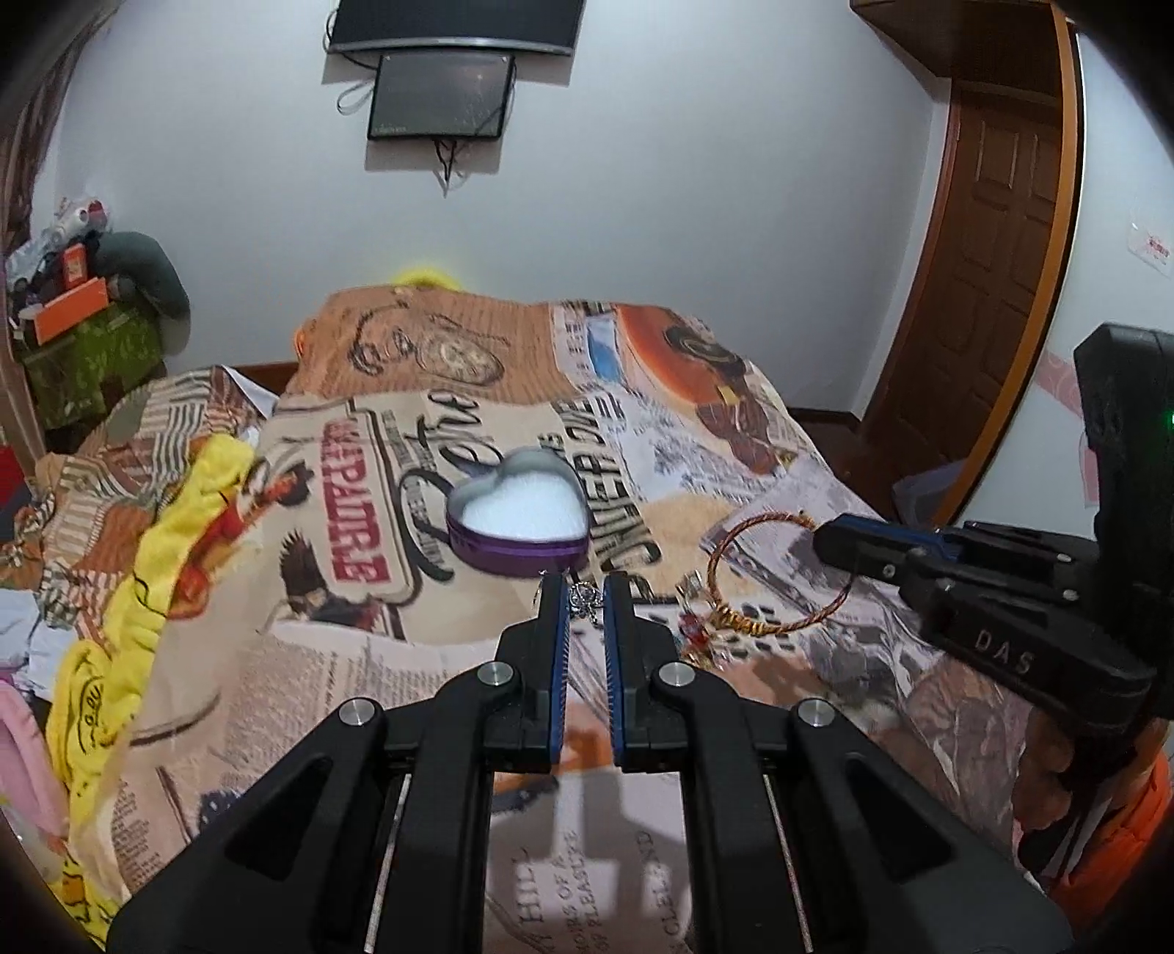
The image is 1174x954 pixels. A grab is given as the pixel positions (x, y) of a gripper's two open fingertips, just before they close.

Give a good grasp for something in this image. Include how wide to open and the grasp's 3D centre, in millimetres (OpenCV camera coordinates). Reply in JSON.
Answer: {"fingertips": [[816, 579], [817, 664]], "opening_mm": 64, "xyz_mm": [127, 81, 218]}

